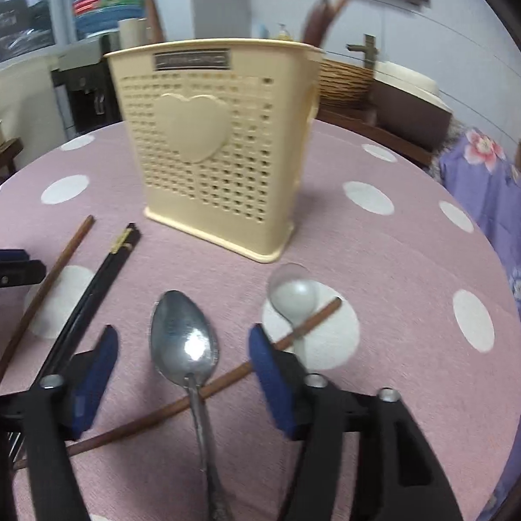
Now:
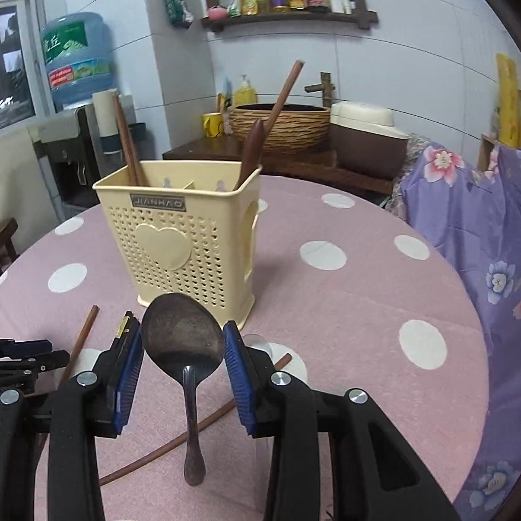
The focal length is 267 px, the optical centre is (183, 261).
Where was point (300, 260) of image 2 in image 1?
[344, 195]
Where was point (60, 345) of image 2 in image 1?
[39, 257]
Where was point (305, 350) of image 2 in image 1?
[355, 297]
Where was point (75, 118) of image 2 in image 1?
[97, 44]
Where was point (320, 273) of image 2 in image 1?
[366, 214]
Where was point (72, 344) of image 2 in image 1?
[54, 258]
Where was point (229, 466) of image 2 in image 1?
[249, 452]
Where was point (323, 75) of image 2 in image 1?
[367, 38]
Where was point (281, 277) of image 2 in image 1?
[324, 209]
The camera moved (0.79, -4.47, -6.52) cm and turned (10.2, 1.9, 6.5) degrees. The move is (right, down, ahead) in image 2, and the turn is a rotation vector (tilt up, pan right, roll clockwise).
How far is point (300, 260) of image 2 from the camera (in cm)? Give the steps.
In image 1: (344, 195)
Lens distortion: too large to triangulate
Depth ~ 33.9 cm
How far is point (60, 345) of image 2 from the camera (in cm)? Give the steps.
In image 1: (39, 257)
Lens distortion: too large to triangulate
Depth ~ 28.0 cm
